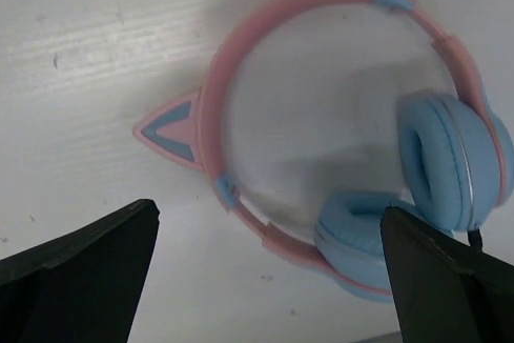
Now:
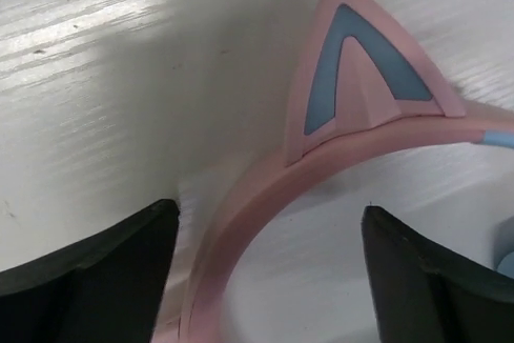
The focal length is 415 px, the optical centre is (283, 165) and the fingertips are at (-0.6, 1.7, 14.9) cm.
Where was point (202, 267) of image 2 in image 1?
[219, 55]
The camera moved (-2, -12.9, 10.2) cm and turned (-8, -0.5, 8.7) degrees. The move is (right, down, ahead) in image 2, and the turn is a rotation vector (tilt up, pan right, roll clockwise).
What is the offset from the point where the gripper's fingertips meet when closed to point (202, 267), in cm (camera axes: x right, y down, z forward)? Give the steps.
Match in image 1: (219, 55)
Lens distortion: small
Corrected for the turn = (219, 55) rotated by (8, 0.5, -8.7) degrees = (199, 2)
Disparity in y = 2 - 267 = -265 px
Pixels from centre = 2 - 165 = -163 px
Depth = (focal length * move down - pixels from centre * move ahead) / disparity = (415 * (-12.9) - (-163) * 10.2) / (-265) = (-5353.5 - (-1662.6)) / (-265) = -3690.9 / (-265) = 13.9 cm
Right of the camera = (x - centre x) * depth / focal length = (202 - 283) * 13.9 / 415 = -2.7 cm
Down from the camera = (y - centre y) * depth / focal length = (267 - 165) * 13.9 / 415 = 3.4 cm
Offset = (right, down, depth) - fingertips = (-2.7, 3.4, 13.9) - (-0.6, 1.7, 14.9) = (-2.1, 1.7, -1.0) cm
Would closing now pinch that exact spot? maybe
